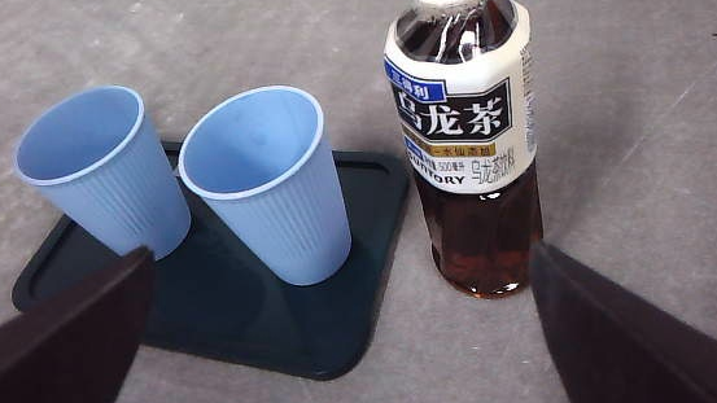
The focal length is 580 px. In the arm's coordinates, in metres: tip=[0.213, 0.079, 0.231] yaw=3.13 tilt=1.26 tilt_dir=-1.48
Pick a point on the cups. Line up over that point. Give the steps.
Cups: at (105, 170)
Going straight down, the gripper lands: below the image
Error right in the image ≈ -0.172 m
Error up in the image ≈ 0.167 m
Image right, in the arm's axes = (cos(yaw), sin(yaw)) = (cos(3.13), sin(3.13)) = (-1.000, 0.012)
Image up, in the arm's axes = (-sin(yaw), cos(yaw)) = (-0.012, -1.000)
Move = error right × image right + error up × image up = -0.172 × (-1.000, 0.012) + 0.167 × (-0.012, -1.000) = (0.170, -0.169) m
Goal = tip + move = (0.213, 0.079) + (0.170, -0.169) = (0.383, -0.090) m
Distance to move = √(0.170² + (-0.169)²) = 0.240 m
Lined up before moving (within 0.02 m)? 0.240 ≥ 0.02, so no
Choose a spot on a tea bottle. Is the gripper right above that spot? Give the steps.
Tea bottle: at (462, 126)
Going straight down, the gripper lands: below the image
Error right in the image ≈ 0.031 m
Error up in the image ≈ 0.105 m
Image right, in the arm's axes = (cos(yaw), sin(yaw)) = (cos(3.13), sin(3.13)) = (-1.000, 0.012)
Image up, in the arm's axes = (-sin(yaw), cos(yaw)) = (-0.012, -1.000)
Move = error right × image right + error up × image up = 0.031 × (-1.000, 0.012) + 0.105 × (-0.012, -1.000) = (-0.032, -0.105) m
Goal = tip + move = (0.213, 0.079) + (-0.032, -0.105) = (0.181, -0.026) m
Distance to move = √((-0.032)² + (-0.105)²) = 0.110 m
Lined up (within 0.02 m)? 0.110 ≥ 0.02, so no
